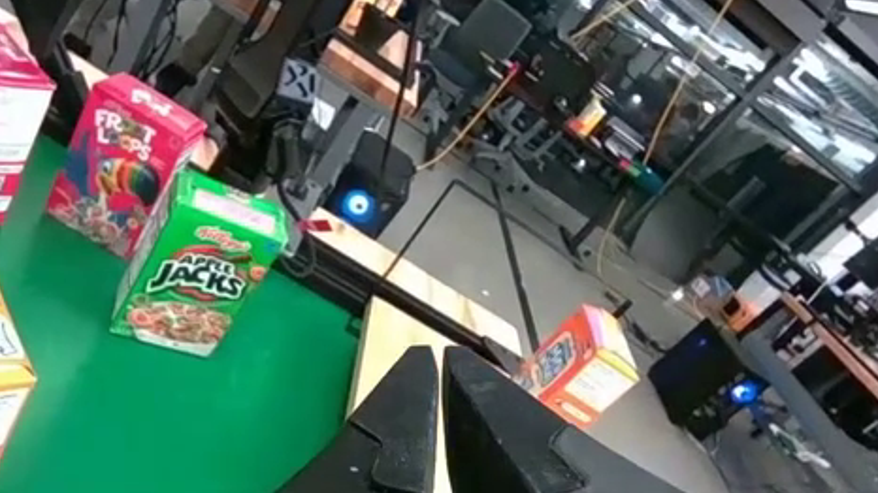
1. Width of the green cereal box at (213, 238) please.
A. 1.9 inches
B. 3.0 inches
B. 3.0 inches
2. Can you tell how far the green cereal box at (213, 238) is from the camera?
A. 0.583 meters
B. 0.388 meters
B. 0.388 meters
